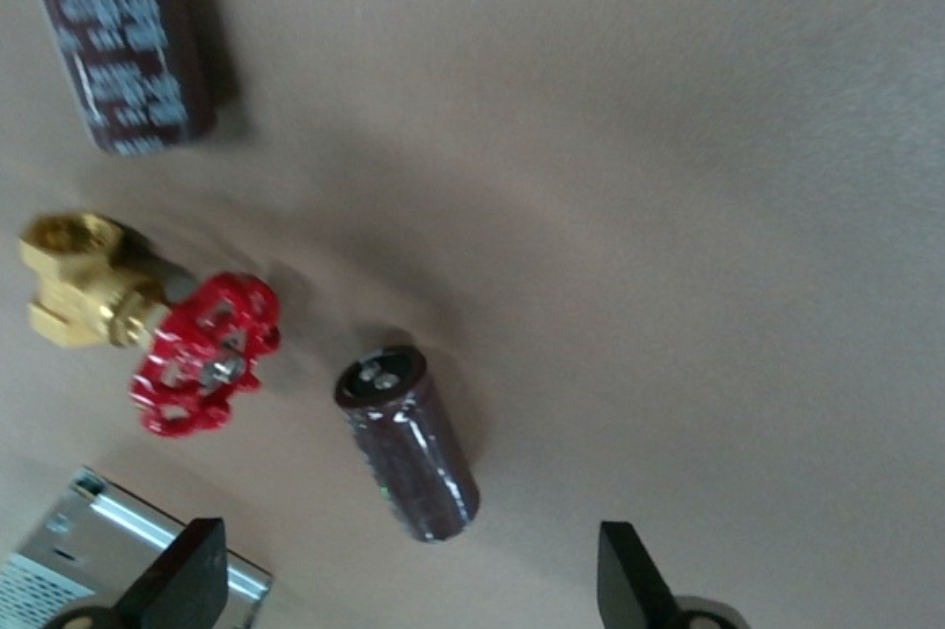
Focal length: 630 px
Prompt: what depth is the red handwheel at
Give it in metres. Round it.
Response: Close to 0.16 m.

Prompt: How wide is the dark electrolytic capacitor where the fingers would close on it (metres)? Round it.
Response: Best guess: 0.03 m.

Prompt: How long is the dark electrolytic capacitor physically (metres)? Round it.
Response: I'd say 0.07 m.

